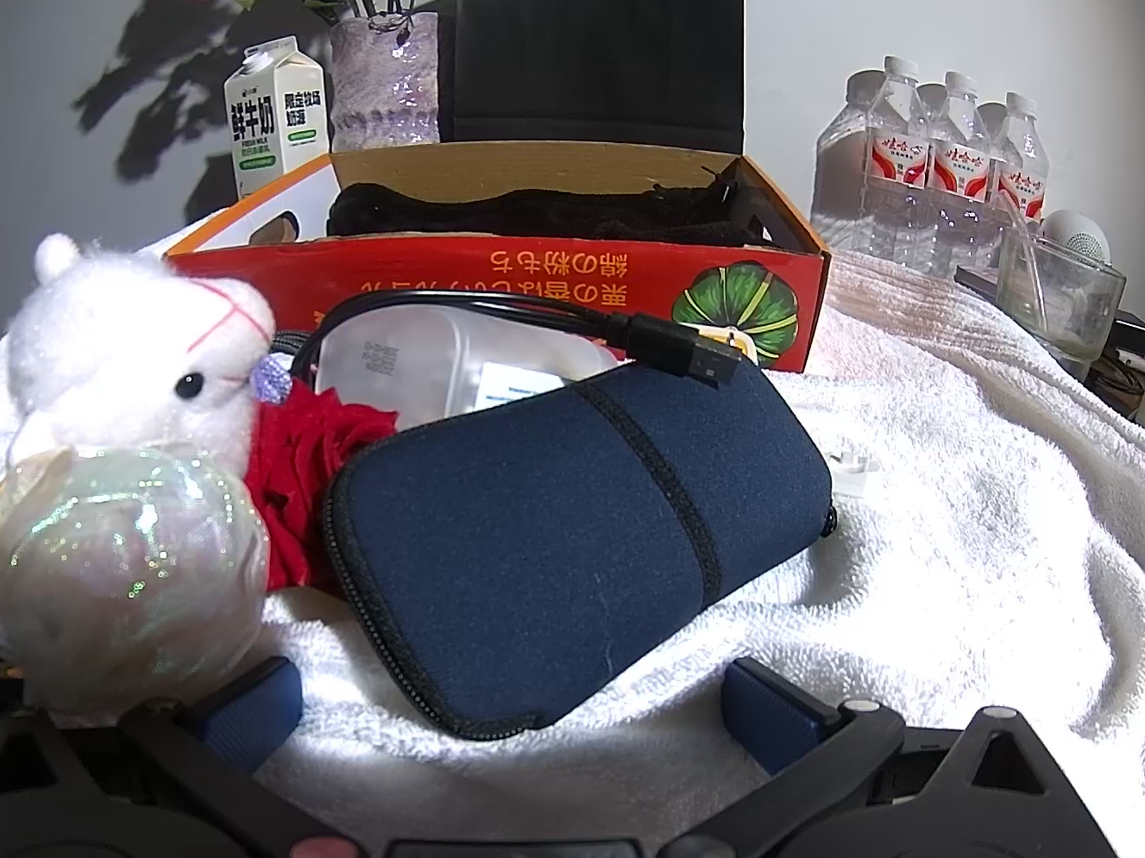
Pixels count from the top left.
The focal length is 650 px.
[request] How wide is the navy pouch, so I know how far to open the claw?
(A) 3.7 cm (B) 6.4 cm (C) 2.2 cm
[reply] (B) 6.4 cm
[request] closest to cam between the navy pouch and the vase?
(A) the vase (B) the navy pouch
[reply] (B) the navy pouch
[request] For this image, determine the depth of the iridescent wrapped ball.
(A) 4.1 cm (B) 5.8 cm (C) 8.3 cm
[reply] (C) 8.3 cm
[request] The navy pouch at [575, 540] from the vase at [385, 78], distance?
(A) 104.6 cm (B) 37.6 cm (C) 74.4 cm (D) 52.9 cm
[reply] (D) 52.9 cm
